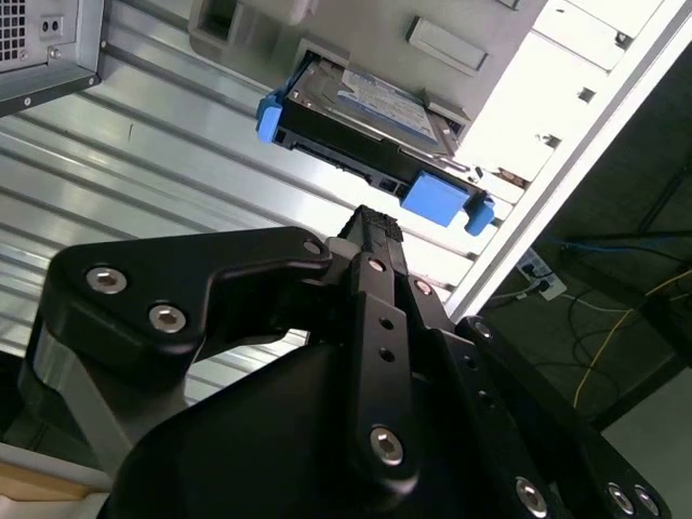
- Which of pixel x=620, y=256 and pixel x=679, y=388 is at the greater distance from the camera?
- Pixel x=679, y=388
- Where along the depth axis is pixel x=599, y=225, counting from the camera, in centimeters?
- 126cm
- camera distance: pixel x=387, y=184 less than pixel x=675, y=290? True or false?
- True
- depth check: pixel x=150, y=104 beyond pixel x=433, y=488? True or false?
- True
